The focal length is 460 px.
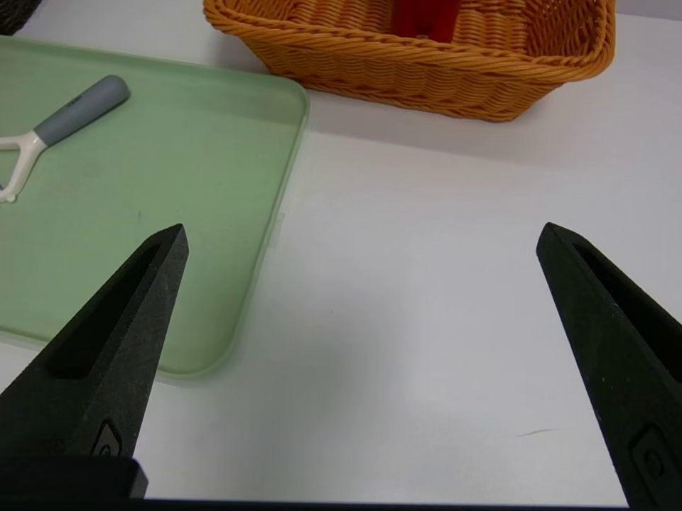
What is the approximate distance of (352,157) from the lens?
15.10 inches

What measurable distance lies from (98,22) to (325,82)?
0.838 feet

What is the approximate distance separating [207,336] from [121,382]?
0.796 feet

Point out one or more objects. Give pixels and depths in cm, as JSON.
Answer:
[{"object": "orange basket", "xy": [417, 72], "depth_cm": 34.9}, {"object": "tray", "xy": [146, 212], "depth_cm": 35.4}]

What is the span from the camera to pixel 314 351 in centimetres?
31.0

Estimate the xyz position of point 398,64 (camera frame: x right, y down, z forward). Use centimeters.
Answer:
(4.2, -14.1, 34.2)

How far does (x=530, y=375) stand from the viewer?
0.304m

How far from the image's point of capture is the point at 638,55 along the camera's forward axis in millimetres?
442

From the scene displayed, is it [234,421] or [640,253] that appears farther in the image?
[640,253]

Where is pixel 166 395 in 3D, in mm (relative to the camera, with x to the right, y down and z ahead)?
(-114, 92, 295)

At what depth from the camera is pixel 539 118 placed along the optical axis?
40.5cm

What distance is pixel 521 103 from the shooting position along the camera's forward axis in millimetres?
364

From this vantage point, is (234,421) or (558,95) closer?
(234,421)

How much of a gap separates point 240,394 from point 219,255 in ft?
0.340

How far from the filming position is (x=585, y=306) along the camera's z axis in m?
0.097

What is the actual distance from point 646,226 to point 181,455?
0.369 m

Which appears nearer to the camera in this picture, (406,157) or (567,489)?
(567,489)

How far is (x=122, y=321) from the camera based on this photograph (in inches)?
3.22
